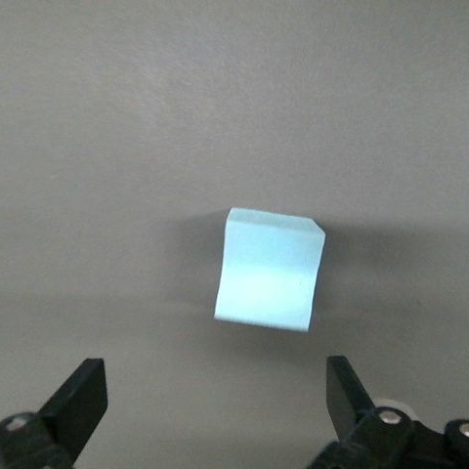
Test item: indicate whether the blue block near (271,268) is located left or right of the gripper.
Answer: right
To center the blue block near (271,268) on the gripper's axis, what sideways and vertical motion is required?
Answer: 1.1 in to the right, then 1.6 in up
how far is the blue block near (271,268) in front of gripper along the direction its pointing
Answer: 2.2 in
